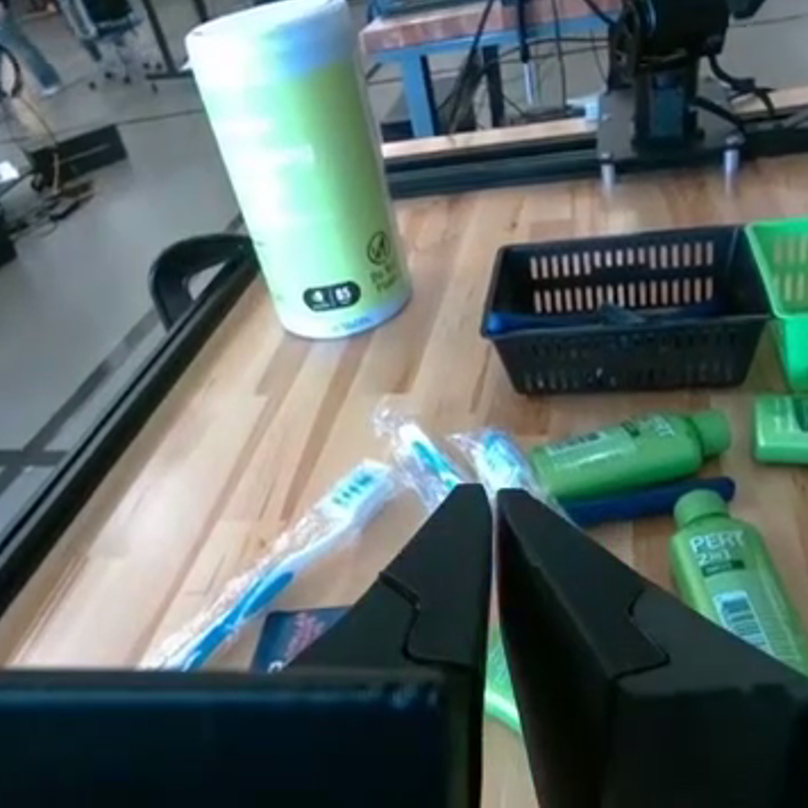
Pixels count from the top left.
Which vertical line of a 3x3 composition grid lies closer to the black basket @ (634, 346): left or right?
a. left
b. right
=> b
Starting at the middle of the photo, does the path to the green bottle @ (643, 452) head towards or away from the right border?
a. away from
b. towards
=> b
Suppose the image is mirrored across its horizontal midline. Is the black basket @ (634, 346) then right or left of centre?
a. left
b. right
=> b
